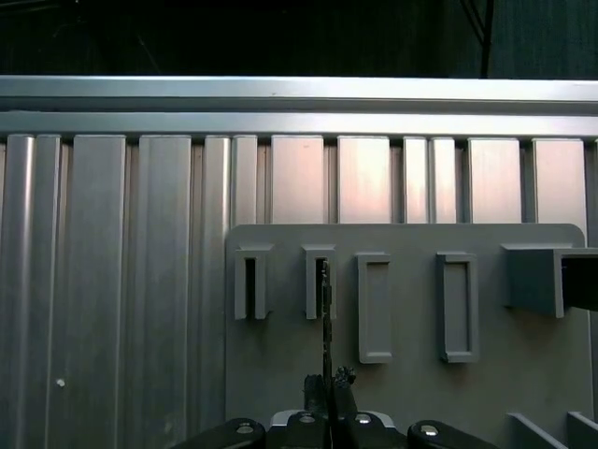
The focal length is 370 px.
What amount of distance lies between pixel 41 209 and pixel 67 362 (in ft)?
0.30

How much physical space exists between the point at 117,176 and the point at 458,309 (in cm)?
20.9

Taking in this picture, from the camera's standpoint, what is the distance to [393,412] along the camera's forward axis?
0.21 meters

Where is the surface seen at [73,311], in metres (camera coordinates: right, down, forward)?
(-0.130, 0.048, 0.212)

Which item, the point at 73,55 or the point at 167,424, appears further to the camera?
the point at 73,55

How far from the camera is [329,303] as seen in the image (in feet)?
0.56

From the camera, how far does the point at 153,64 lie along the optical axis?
1.03 metres

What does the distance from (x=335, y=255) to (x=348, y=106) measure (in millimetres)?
90

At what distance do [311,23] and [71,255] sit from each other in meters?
1.02

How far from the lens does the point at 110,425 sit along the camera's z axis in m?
0.21

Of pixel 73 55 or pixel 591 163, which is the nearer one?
pixel 591 163

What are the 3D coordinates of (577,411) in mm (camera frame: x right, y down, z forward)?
(160, 103, 209)

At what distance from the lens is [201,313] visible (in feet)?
0.70

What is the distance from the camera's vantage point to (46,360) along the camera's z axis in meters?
0.21

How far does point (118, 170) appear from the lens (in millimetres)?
217

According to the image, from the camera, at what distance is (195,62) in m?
1.03

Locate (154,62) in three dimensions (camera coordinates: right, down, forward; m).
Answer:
(-0.400, -0.468, 1.027)

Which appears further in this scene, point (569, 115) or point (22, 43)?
point (22, 43)

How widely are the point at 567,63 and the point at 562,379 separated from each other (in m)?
1.19

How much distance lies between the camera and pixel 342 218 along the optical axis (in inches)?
8.55

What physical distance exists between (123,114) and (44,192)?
0.07m
